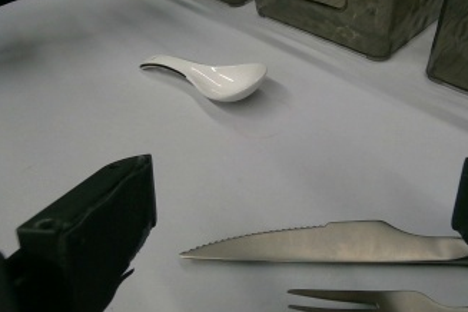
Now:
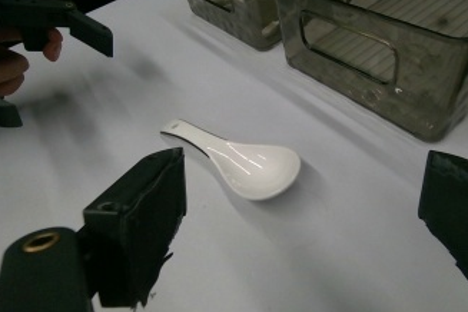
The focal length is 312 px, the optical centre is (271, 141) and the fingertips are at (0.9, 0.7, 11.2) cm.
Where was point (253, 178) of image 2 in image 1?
[224, 87]
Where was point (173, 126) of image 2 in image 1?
[153, 58]
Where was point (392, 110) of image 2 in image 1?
[347, 36]
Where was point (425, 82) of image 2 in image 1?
[370, 2]
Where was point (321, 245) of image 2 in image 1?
[285, 134]
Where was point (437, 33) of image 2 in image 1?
out of view
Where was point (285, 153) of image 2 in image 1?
[256, 68]
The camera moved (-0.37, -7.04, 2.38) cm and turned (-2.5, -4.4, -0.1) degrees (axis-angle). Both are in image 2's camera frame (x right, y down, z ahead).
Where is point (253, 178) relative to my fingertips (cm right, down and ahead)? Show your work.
In image 1: (224, 87)
Lens distortion: small
With the camera's turn undone = (224, 87) rotated by (2.5, 4.4, 0.1) degrees = (248, 73)
Disparity in y = 73 − 178 = -105 px
Pixels from centre = 73 − 141 = -68 px
Depth = (focal length × move down − pixels from centre × move ahead) ÷ disparity = (312 × (-7.04) − (-68) × 2.38) ÷ (-105) = (-2196.48 − (-161.84)) ÷ (-105) = -2034.64 ÷ (-105) = 19.4 cm
Right of the camera = (x − centre x) × depth ÷ focal length = (253 − 271) × 19.4 ÷ 312 = -1.1 cm
Down from the camera = (y − centre y) × depth ÷ focal length = (178 − 141) × 19.4 ÷ 312 = 2.3 cm
Offset = (right, down, depth) − fingertips = (-1.1, 2.3, 19.4) − (0.9, 0.7, 11.2) = (-2.0, 1.6, 8.2) cm
Between the fingers? no
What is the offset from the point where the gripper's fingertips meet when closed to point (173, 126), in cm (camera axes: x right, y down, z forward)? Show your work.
In image 1: (153, 58)
Lens distortion: small
With the camera's turn undone = (153, 58) rotated by (2.5, 4.4, 0.1) degrees = (179, 45)
Disparity in y = 45 − 126 = -81 px
Pixels from centre = 45 − 141 = -96 px
Depth = (focal length × move down − pixels from centre × move ahead) ÷ disparity = (312 × (-7.04) − (-96) × 2.38) ÷ (-81) = (-2196.48 − (-228.48)) ÷ (-81) = -1968 ÷ (-81) = 24.3 cm
Right of the camera = (x − centre x) × depth ÷ focal length = (173 − 271) × 24.3 ÷ 312 = -7.6 cm
Down from the camera = (y − centre y) × depth ÷ focal length = (126 − 141) × 24.3 ÷ 312 = -1.2 cm
Offset = (right, down, depth) − fingertips = (-7.6, -1.2, 24.3) − (0.9, 0.7, 11.2) = (-8.5, -1.9, 13.1) cm
Between the fingers? no
